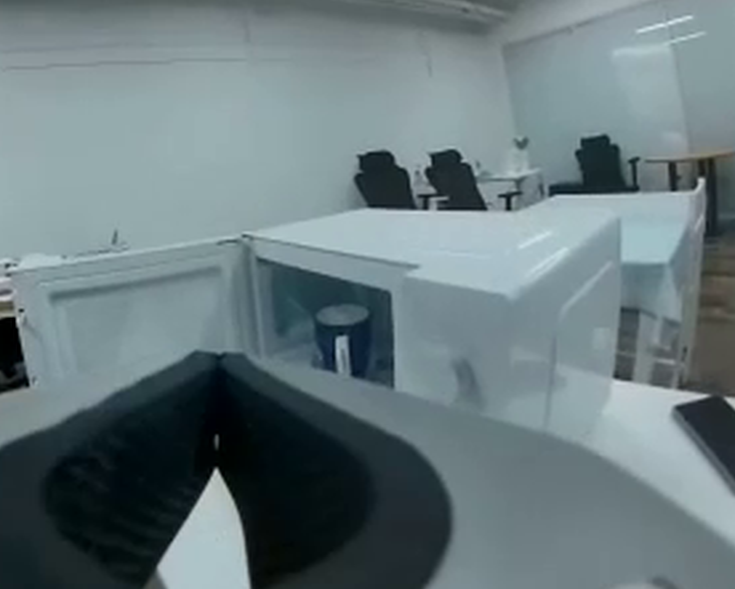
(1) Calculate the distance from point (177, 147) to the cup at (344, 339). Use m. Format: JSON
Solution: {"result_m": 3.11}
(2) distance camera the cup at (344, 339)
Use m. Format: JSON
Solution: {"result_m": 0.58}
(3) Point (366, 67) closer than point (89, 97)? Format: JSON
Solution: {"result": false}
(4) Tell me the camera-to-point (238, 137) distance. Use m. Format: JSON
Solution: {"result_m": 3.32}
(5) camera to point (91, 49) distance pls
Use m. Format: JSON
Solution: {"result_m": 2.26}
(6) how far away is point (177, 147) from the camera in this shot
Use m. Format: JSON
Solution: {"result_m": 2.97}
